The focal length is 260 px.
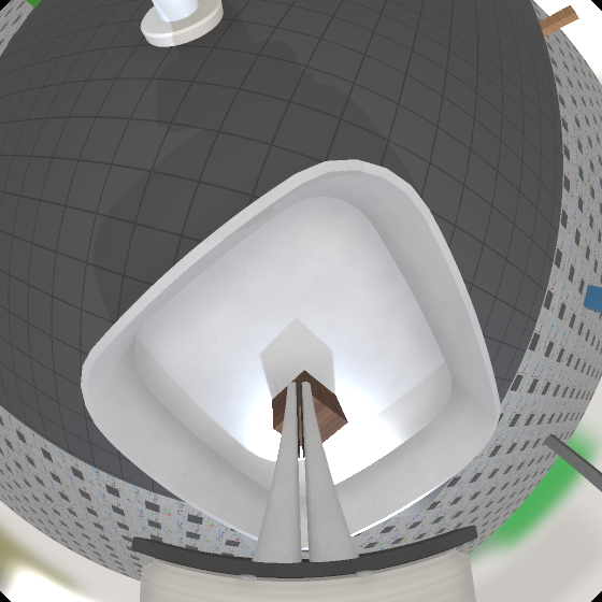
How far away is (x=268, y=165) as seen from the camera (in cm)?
19.5

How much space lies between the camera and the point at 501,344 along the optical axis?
269mm

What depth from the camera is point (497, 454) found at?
1449 mm

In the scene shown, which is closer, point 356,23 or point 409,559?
point 409,559

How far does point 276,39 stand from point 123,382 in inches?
14.14

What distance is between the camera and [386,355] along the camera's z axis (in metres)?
0.242

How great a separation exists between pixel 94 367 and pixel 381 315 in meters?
0.239

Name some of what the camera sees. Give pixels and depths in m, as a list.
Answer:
- cube (323, 405): 0.194 m
- bin (285, 315): 0.221 m

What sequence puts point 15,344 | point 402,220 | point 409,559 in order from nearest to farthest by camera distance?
point 409,559 < point 402,220 < point 15,344

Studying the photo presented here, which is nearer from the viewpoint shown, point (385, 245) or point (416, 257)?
point (416, 257)

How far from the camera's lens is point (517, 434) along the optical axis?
1446 millimetres

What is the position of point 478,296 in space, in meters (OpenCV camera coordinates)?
(0.202, -0.005, 0.247)

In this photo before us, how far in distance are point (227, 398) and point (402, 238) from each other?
20.9 centimetres

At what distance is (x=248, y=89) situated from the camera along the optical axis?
17.6cm

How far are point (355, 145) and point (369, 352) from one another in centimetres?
19.2

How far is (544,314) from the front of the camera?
3.922 feet

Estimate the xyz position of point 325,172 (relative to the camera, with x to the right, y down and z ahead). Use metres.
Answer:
(0.013, -0.067, 0.124)

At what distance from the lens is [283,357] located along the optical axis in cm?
22.9
